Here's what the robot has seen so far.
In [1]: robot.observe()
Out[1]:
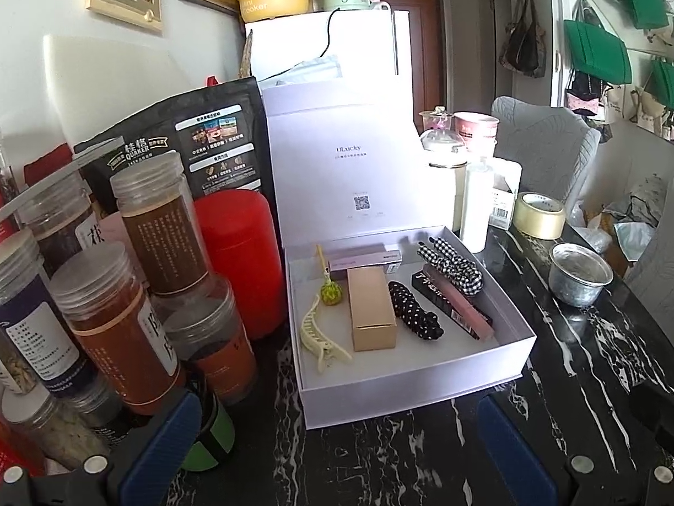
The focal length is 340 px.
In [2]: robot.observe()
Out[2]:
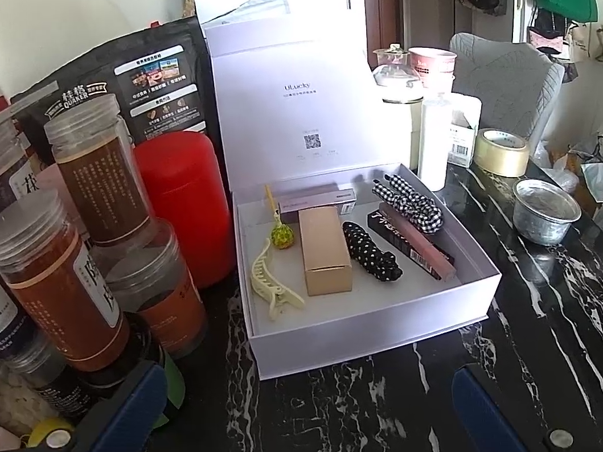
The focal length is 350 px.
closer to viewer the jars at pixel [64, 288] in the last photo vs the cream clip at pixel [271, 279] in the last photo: The jars
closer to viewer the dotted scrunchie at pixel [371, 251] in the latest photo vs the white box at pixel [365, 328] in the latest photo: The white box
